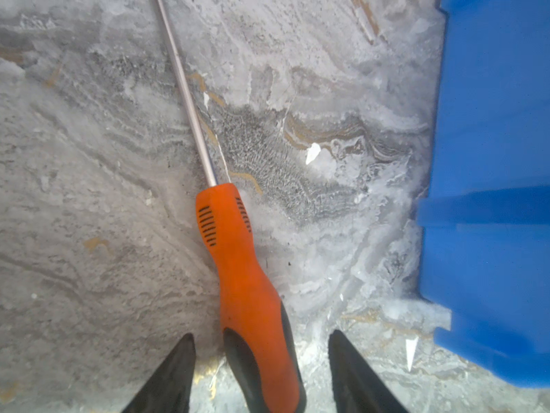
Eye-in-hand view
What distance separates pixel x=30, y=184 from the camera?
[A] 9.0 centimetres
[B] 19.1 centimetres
A
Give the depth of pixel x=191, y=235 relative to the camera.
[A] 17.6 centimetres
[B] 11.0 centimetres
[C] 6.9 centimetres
B
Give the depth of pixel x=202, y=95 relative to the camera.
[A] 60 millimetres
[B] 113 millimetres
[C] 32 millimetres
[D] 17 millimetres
B
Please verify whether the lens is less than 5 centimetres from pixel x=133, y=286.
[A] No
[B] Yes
A
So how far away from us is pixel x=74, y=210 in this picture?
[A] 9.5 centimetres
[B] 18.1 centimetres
A
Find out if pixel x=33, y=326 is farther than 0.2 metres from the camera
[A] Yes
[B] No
B
